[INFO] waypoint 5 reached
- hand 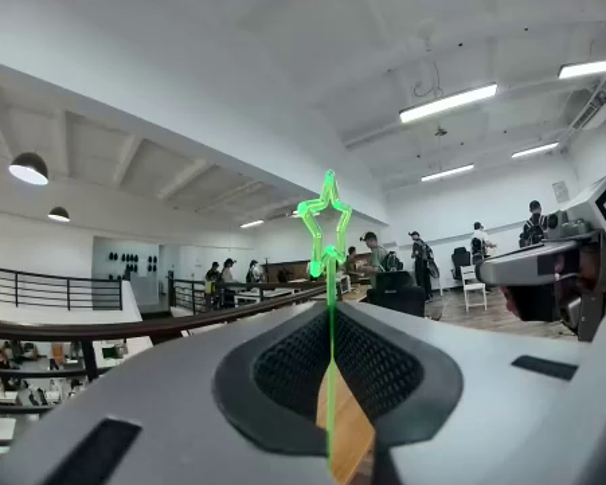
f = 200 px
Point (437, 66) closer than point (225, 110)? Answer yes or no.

no

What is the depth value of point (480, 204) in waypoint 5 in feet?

12.6 ft

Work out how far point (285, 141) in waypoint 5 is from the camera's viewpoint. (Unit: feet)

6.6 ft

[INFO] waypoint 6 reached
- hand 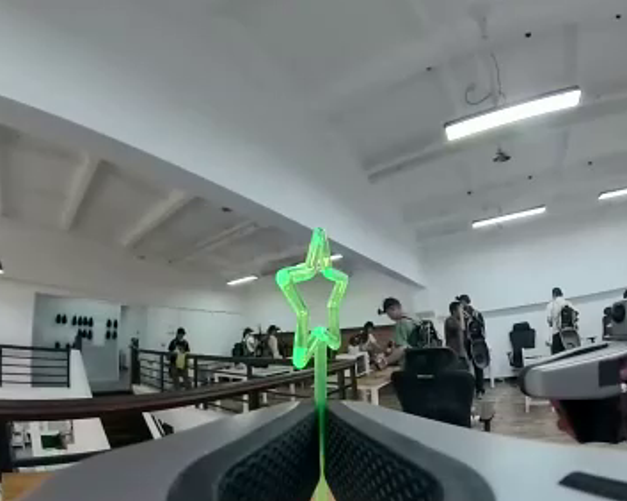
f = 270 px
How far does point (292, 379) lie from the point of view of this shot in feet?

5.5 ft

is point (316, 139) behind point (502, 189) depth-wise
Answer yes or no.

no

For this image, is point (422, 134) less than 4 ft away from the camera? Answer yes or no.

no

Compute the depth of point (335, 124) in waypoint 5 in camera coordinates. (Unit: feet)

9.7 ft

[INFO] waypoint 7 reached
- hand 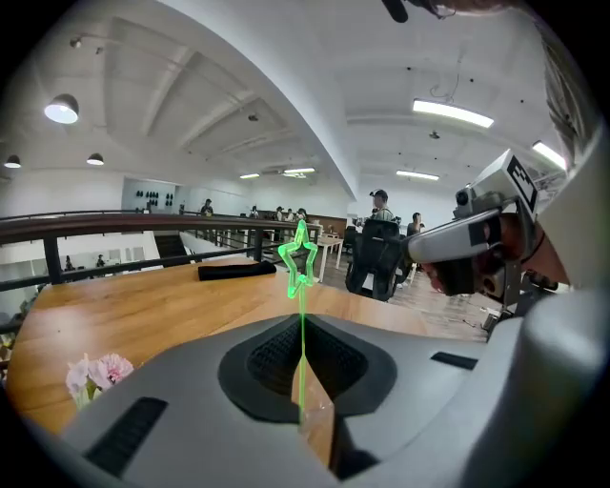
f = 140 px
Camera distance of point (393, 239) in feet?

3.6 ft

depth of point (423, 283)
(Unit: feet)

9.7 ft

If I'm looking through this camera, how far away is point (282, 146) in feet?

12.2 ft

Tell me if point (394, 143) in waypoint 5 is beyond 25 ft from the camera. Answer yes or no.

no

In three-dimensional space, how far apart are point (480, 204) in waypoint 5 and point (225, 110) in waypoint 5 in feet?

18.4 ft

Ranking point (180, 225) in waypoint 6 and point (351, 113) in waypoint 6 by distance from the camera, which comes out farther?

point (180, 225) in waypoint 6

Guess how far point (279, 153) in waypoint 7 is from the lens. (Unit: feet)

13.7 ft

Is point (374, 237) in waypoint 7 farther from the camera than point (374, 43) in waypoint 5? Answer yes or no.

no

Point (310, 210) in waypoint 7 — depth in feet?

17.4 ft

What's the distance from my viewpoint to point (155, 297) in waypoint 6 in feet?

19.4 ft

